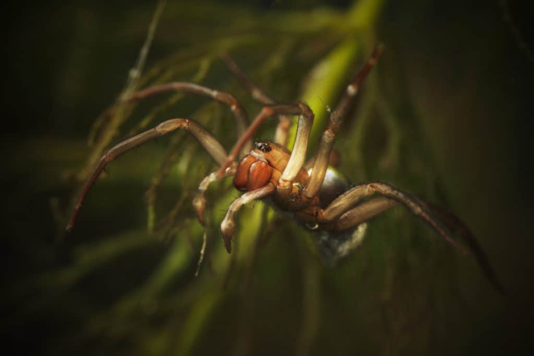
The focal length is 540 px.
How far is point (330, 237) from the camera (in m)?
0.049
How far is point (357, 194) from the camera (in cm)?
4.4
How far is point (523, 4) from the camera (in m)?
0.049
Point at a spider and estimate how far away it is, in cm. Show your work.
Location: (290, 172)
Edge pixels: (124, 101), (498, 284)
Apparent size = sqrt((498 - 124)^2 + (284 - 101)^2) = 416 px
True size: about 3.4 cm
Depth = focal length * true size / apparent size = 540 * 3.4 / 416 = 4.4 cm
